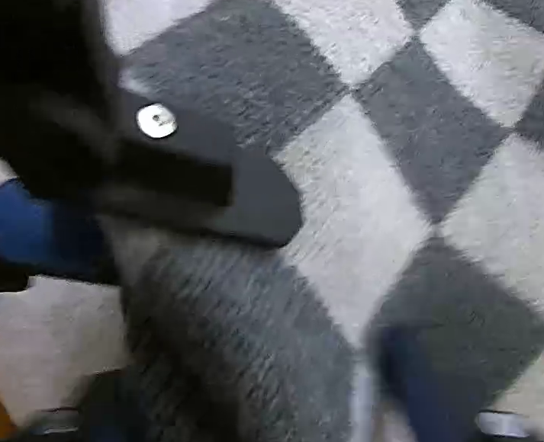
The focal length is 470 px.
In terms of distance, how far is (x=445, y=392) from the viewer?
91 mm

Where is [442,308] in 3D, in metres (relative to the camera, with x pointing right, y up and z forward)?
(0.053, -0.027, 0.139)

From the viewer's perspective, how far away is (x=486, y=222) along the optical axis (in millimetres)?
147

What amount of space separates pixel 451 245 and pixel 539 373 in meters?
0.05

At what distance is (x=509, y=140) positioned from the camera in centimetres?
15.5

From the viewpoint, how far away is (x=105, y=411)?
0.287 ft

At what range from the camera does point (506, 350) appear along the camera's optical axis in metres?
0.13

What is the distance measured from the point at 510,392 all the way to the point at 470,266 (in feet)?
0.14

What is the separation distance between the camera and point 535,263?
13.7 cm

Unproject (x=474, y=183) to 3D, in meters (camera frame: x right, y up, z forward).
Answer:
(0.071, 0.013, 0.153)

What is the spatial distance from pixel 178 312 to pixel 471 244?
0.10m

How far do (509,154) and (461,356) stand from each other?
0.07m

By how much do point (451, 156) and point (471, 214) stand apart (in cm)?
2.2

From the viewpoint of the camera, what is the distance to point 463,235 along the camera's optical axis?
0.15 m

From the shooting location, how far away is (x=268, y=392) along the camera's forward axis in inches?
3.90

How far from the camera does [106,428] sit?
8.3cm

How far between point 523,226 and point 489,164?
26 millimetres

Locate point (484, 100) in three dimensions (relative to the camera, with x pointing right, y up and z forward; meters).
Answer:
(0.081, 0.045, 0.162)
